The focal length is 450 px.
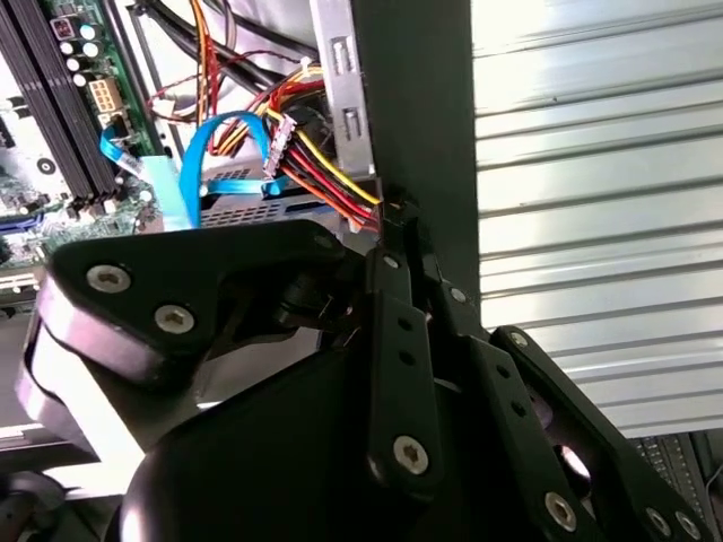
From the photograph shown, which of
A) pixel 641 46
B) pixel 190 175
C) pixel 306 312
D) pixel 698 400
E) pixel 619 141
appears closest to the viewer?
pixel 306 312

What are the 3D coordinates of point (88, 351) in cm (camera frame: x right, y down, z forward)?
(-4.3, 1.3, 7.0)

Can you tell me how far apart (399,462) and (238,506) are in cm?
2.3

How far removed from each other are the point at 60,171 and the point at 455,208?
290mm

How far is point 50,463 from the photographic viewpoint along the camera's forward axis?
23.9cm

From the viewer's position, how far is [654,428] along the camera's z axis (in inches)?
19.16

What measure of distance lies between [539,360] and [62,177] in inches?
13.71

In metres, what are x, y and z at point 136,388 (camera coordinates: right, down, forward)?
(-0.037, 0.020, 0.073)

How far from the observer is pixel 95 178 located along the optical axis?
317 mm

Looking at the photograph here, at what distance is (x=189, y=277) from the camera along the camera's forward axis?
0.083 meters

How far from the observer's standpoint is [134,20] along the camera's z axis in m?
0.282

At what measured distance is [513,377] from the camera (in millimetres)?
94

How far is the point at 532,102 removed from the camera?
12.47 inches

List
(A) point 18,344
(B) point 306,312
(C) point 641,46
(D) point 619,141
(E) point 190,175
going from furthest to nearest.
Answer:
(A) point 18,344 > (D) point 619,141 > (C) point 641,46 > (E) point 190,175 > (B) point 306,312

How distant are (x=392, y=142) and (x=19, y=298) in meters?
0.370

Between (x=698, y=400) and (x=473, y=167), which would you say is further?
(x=698, y=400)

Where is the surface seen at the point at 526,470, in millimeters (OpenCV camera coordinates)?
(27, 33, 72)

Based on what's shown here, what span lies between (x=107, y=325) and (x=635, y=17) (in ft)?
1.162

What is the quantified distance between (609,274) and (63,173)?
442 mm

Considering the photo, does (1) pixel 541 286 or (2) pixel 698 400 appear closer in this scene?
(1) pixel 541 286

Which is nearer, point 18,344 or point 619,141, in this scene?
point 619,141

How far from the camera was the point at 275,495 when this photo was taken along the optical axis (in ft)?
0.197

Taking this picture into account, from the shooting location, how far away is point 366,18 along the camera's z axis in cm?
13.9
